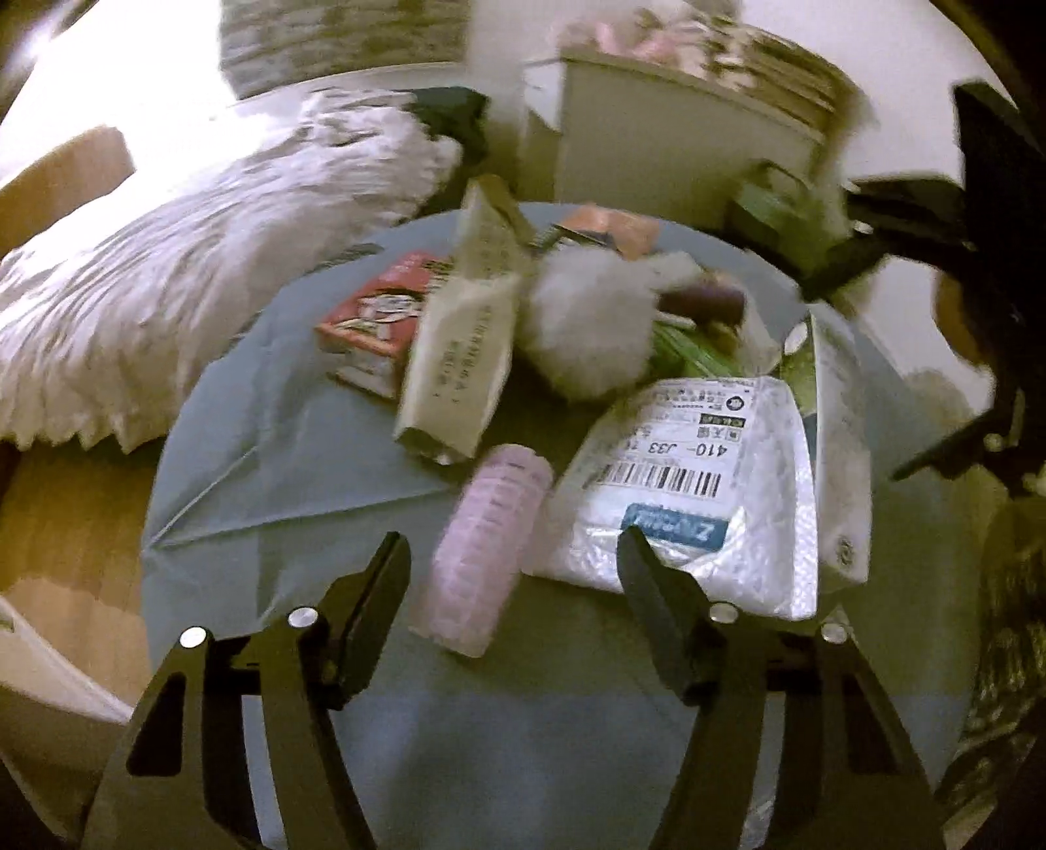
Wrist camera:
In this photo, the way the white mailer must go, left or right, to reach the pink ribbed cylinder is left.
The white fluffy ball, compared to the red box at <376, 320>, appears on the right side in the image.
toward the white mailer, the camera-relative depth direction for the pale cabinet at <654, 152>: closer
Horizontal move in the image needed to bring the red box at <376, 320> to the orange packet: right.
